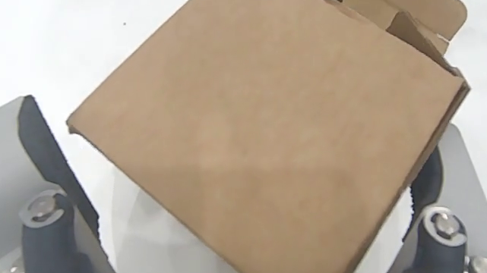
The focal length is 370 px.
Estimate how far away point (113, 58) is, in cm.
19.5
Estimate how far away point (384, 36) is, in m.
0.109
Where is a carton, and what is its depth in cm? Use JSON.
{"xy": [274, 158], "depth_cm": 9.3}
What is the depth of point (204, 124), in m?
0.096
